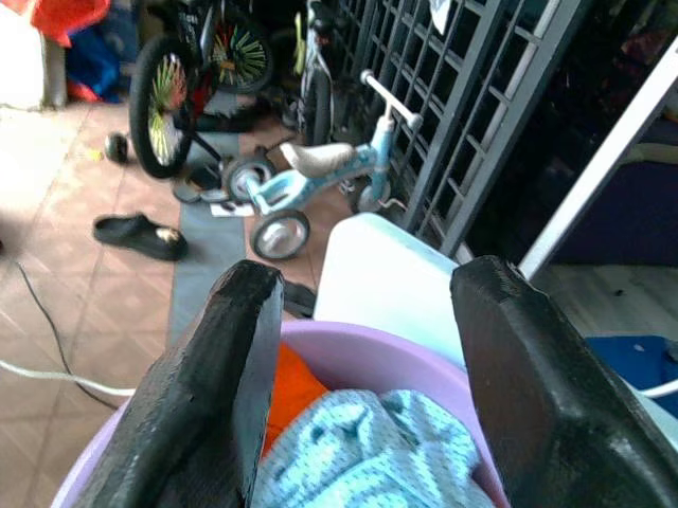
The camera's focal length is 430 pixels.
how far is it the surface at (37, 118) to the surface at (423, 179)
Answer in a sentence. I get 132.8 cm.
How far is the surface at (139, 217) from me, looking through this camera? Answer in a sentence. That's 113.8 cm.
Depth estimate for the surface at (611, 150), please. Answer in a sentence. Its depth is about 88.3 cm.
What is the direct line distance between the surface at (217, 223) and the surface at (611, 150)? Tell me briefly. ~102.1 cm
